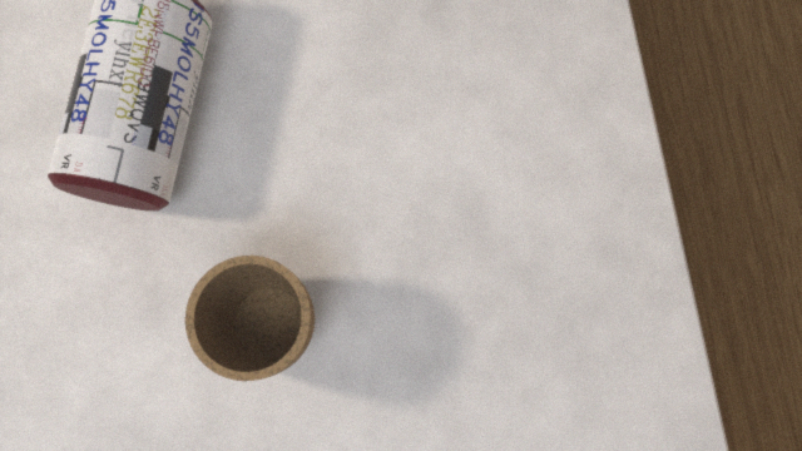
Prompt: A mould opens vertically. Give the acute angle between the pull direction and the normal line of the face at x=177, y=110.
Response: 72°

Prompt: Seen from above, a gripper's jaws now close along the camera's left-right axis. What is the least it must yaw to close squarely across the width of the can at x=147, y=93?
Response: 10°

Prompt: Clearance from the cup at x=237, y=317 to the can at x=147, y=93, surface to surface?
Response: 5.6 centimeters

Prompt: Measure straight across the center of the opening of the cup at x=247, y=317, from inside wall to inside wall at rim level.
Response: 5.5 centimeters

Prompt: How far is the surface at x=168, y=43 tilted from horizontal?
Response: 42°

